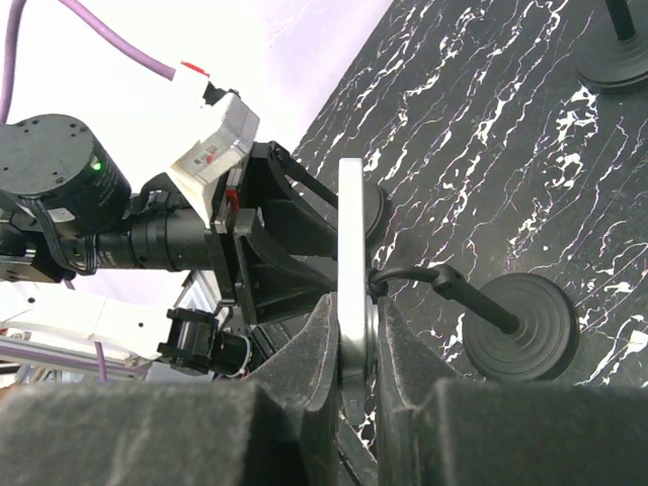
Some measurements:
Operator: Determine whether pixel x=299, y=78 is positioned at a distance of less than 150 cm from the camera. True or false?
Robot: true
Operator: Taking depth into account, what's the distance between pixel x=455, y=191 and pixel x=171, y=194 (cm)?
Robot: About 34.8 cm, straight-line.
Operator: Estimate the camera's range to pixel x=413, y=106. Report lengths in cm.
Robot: Roughly 66.5 cm.
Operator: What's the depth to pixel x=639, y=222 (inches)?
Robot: Depth: 14.5 in.
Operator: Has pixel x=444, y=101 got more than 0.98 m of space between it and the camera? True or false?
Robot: false
